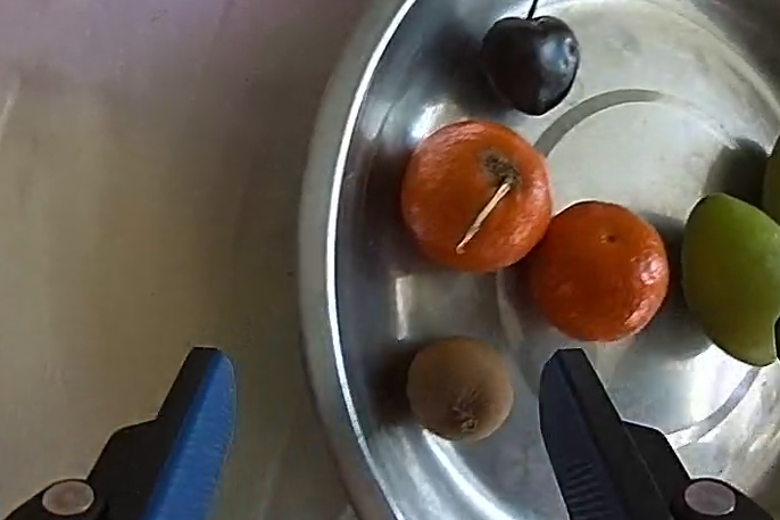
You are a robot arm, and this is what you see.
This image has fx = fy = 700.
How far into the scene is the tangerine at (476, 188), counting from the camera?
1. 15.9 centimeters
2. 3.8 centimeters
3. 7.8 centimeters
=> 1.
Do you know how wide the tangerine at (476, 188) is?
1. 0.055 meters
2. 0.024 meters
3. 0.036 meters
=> 3.
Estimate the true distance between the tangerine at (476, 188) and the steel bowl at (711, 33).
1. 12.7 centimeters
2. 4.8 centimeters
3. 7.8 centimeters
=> 1.
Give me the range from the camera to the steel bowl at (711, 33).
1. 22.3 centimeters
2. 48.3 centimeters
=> 1.
